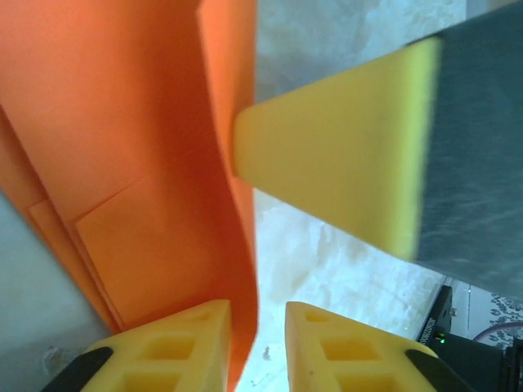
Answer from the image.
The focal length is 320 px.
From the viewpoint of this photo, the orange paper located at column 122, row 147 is 7.5 centimetres away.
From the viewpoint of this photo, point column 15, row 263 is 6.3 centimetres away.
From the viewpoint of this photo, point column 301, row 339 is 6.9 centimetres away.
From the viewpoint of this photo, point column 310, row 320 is 7.8 centimetres away.
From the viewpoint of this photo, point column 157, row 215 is 8.3 centimetres away.
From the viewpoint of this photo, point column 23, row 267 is 6.4 centimetres away.
